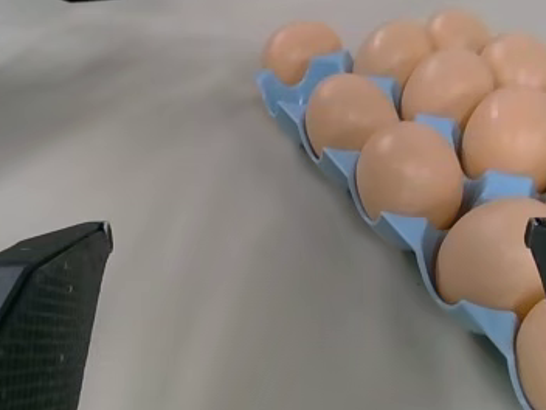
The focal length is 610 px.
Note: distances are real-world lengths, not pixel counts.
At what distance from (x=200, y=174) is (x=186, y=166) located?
0.41 inches

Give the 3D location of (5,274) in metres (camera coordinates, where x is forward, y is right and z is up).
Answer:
(0.074, -0.032, -0.008)

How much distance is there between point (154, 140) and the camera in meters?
0.342

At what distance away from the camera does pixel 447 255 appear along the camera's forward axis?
0.714 feet

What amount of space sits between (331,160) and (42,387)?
0.691 feet

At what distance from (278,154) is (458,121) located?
0.313 ft

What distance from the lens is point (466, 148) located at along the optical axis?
268 millimetres

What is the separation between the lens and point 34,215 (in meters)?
0.296

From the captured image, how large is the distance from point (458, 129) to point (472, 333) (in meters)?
0.096

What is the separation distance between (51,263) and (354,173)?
19.0cm

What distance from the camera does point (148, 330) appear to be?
0.778 feet

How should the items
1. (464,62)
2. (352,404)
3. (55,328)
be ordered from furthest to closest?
(464,62) > (352,404) > (55,328)

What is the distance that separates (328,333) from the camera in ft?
0.770

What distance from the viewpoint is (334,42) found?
0.359m

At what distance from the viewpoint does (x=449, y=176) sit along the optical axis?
23.6 centimetres

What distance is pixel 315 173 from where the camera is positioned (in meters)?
0.315

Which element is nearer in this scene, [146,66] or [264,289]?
[264,289]

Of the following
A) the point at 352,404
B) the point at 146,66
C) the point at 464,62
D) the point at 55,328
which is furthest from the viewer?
the point at 146,66

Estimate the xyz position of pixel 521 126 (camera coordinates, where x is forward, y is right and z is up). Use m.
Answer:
(0.253, 0.105, 0.033)

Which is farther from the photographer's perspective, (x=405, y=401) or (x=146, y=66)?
(x=146, y=66)

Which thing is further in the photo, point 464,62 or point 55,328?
point 464,62

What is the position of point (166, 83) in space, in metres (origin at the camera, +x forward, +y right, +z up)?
(0.392, -0.068, 0.078)

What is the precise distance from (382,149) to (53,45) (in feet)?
0.984
